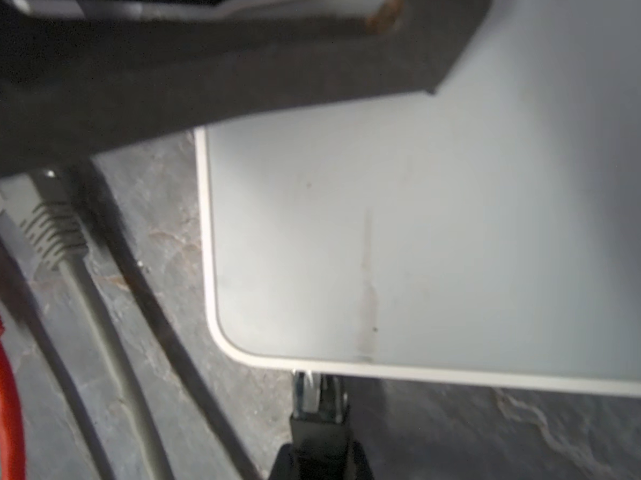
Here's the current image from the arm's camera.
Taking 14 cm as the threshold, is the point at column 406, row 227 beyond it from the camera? No
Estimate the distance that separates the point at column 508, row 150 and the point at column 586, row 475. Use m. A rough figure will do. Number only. 0.07
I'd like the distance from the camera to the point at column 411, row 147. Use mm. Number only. 67
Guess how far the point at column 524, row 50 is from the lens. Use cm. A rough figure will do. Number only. 6
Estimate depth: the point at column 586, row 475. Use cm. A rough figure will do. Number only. 8
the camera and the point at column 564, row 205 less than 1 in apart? No
